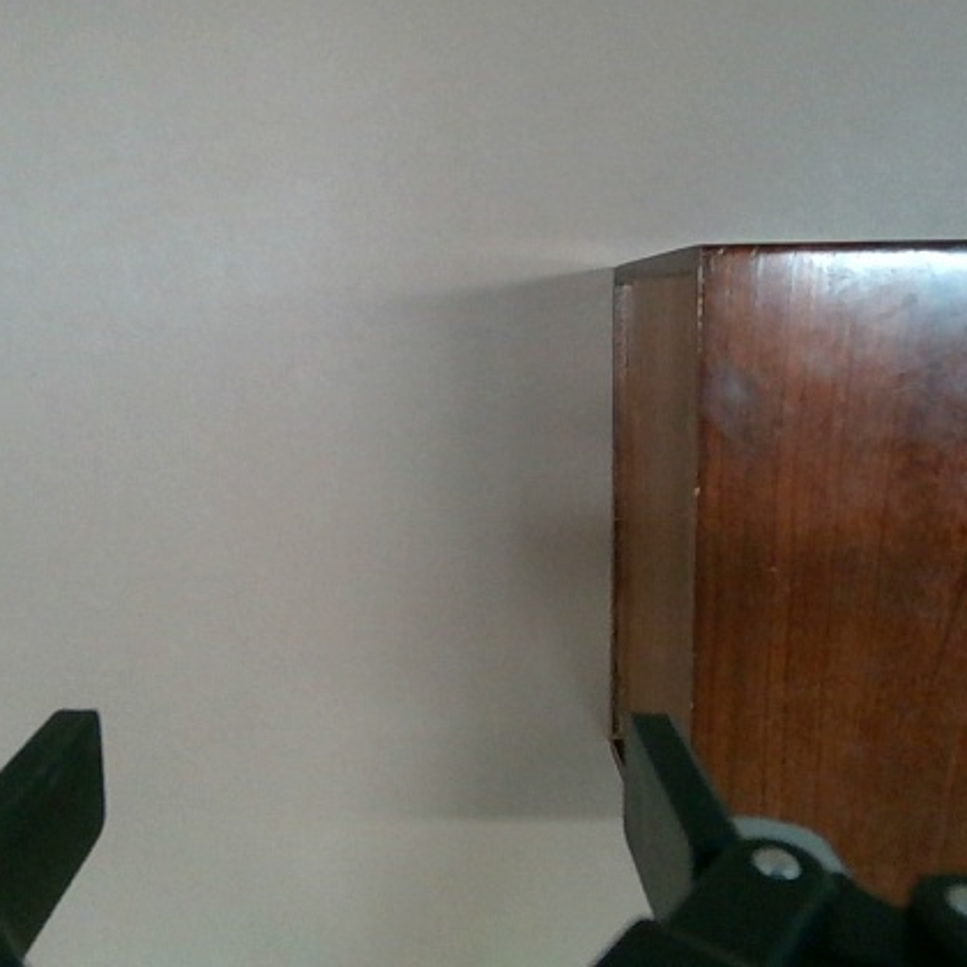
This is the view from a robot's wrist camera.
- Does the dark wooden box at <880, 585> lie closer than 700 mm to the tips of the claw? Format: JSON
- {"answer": true}
